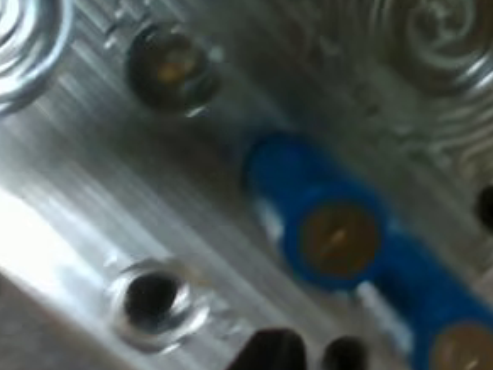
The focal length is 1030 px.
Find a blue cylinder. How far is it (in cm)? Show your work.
Location: (327, 221)
Opposite edges: (278, 245), (349, 175)
Span in pixels = sqrt((349 - 278)**2 + (245 - 175)**2) = 100 px
Actual span ~ 1.6 cm
Distance from the camera = focal length * actual span / span in pixels = 1030 * 1.6 / 100 = 16.5 cm
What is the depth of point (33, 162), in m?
0.193
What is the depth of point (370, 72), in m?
0.206
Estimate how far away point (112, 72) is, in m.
0.193
